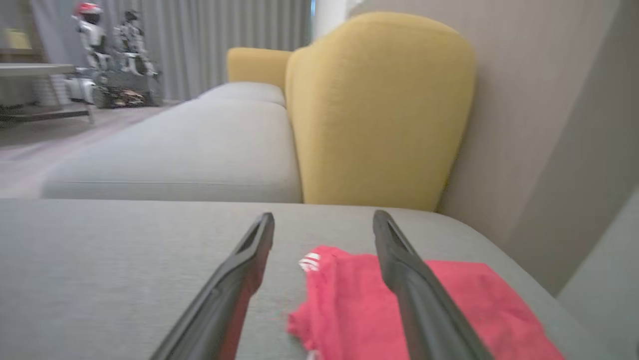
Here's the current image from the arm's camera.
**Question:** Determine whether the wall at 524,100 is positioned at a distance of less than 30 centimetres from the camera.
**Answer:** no

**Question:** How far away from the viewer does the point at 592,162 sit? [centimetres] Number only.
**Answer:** 36.5

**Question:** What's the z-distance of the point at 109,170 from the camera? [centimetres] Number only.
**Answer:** 50.8

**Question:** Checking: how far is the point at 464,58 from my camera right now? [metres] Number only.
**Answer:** 0.430

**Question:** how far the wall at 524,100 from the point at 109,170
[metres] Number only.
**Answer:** 0.797

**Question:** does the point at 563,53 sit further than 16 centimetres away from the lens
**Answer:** yes

